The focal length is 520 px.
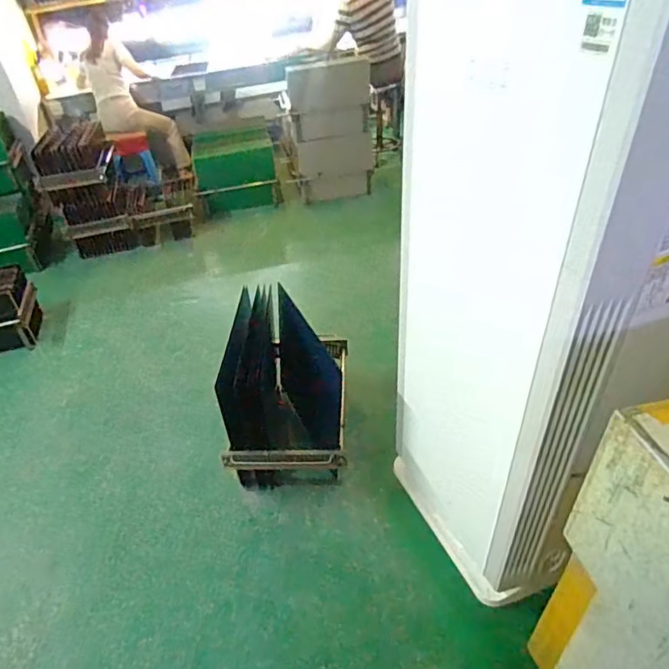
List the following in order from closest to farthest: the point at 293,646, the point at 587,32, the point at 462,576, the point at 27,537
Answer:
the point at 587,32 → the point at 293,646 → the point at 462,576 → the point at 27,537

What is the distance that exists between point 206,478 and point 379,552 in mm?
691

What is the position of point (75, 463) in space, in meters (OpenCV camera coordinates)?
(-1.072, 0.536, 1.978)

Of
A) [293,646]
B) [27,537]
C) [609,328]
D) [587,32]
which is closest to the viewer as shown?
[587,32]

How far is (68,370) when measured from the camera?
8.053 feet

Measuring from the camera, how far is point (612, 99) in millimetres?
728

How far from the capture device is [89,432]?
6.917ft

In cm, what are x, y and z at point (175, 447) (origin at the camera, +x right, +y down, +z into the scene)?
(-65.6, 46.6, 200.5)

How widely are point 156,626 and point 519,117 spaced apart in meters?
1.596

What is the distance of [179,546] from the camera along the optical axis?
66.40 inches

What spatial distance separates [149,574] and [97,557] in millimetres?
222

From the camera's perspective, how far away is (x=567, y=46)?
0.775 m

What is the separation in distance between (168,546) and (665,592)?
1.507 meters

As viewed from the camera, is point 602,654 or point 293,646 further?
point 293,646

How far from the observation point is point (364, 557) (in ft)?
5.427

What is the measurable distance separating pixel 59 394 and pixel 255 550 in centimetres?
132.1

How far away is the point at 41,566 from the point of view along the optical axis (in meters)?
1.645

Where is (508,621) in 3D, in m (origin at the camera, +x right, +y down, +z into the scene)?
(0.488, 0.834, 1.488)

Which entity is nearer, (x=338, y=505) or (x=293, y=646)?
(x=293, y=646)

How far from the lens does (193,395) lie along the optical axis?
223.0 centimetres

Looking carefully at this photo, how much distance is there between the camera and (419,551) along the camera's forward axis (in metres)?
1.676

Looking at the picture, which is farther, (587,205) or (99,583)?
(99,583)

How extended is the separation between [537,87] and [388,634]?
1366 mm
